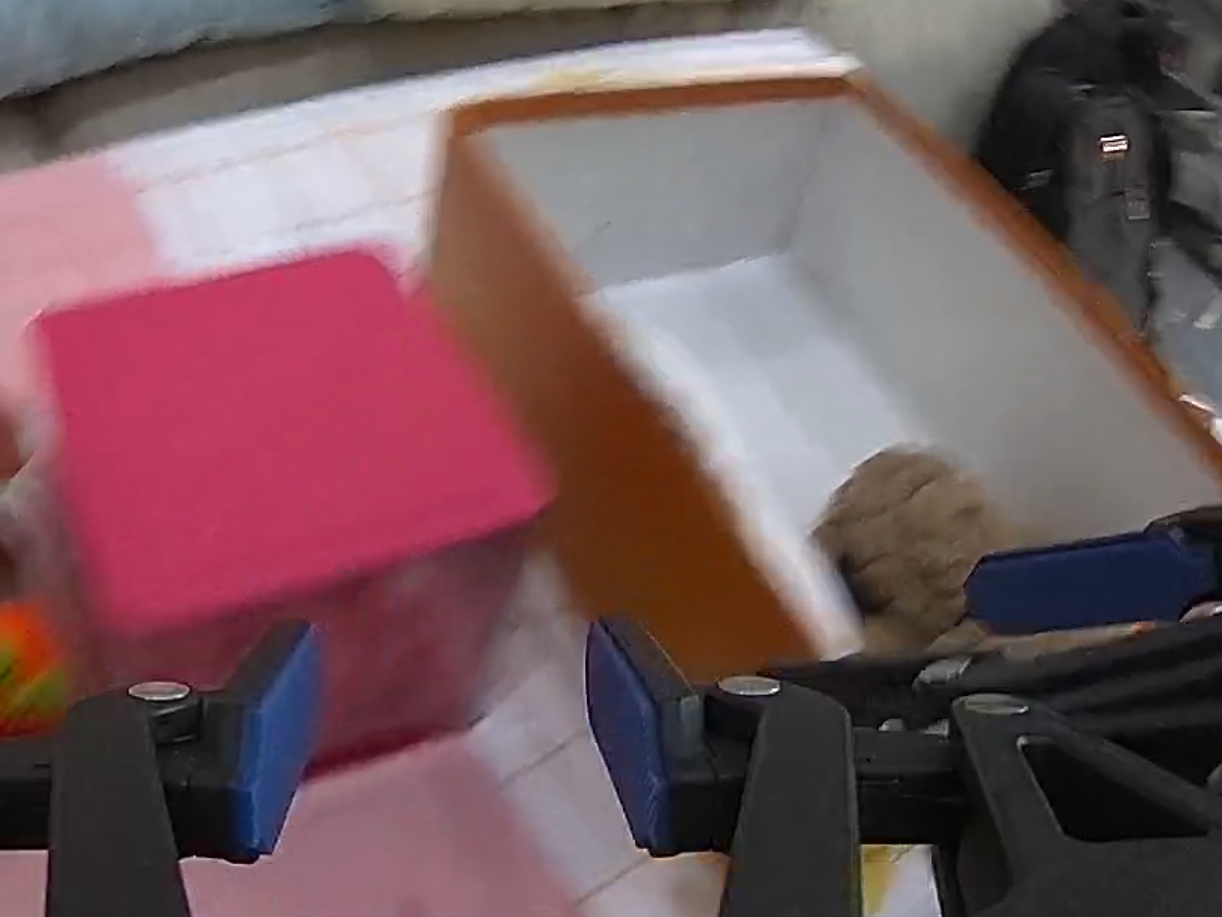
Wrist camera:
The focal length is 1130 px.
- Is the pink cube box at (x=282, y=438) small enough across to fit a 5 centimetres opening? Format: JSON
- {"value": false}
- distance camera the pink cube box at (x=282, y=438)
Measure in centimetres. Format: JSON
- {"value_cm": 29.4}
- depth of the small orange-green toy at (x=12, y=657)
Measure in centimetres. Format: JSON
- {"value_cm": 31.4}
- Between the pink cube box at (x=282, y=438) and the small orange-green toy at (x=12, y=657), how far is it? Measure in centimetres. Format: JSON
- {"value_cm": 11.4}
